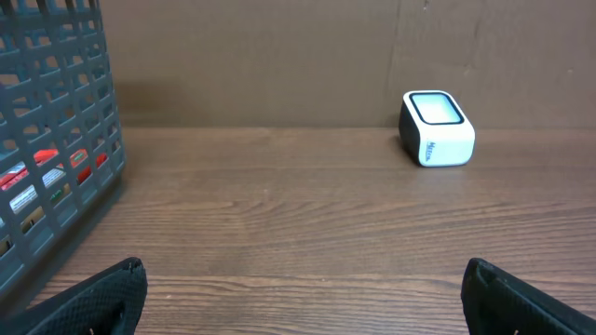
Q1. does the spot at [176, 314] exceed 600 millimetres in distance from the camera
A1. no

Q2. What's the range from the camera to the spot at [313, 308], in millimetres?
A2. 270

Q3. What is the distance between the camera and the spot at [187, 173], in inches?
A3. 18.3

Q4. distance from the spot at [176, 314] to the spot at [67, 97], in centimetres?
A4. 23.2

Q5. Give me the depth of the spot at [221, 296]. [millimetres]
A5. 280

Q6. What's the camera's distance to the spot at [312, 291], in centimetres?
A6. 28.5

